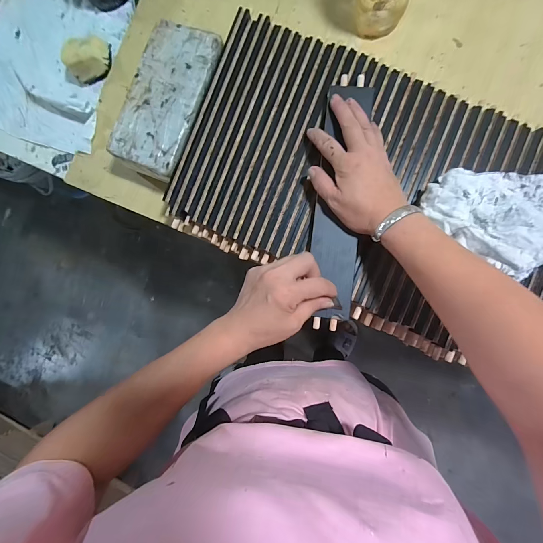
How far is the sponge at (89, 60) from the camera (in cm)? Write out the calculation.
Edge pixels: (60, 59), (111, 59)
Physical span ≈ 8.4 cm
Apparent span = 111 - 60 = 51 px
Focal length ≈ 280 px
Depth = focal length * physical span / apparent span = 280 * 8.4 / 51 = 46.1 cm
